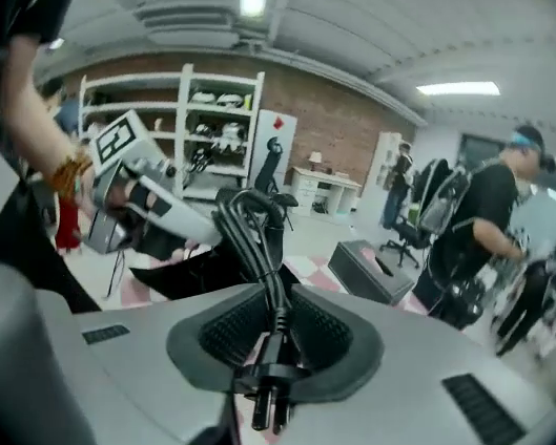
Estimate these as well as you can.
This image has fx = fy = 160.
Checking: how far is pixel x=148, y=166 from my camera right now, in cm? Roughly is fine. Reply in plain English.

Pixel x=148, y=166 lies at roughly 14 centimeters from the camera.

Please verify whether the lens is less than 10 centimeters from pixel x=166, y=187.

No

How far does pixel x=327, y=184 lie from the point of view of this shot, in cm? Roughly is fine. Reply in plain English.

The z-distance from the camera to pixel x=327, y=184 is 306 centimeters.

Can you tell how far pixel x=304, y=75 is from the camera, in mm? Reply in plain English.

The distance between the lens and pixel x=304, y=75 is 2109 millimeters.

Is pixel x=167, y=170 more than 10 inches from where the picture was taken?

No

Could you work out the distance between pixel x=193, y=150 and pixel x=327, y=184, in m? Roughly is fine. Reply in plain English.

The Euclidean distance from pixel x=193, y=150 to pixel x=327, y=184 measures 2.49 meters.

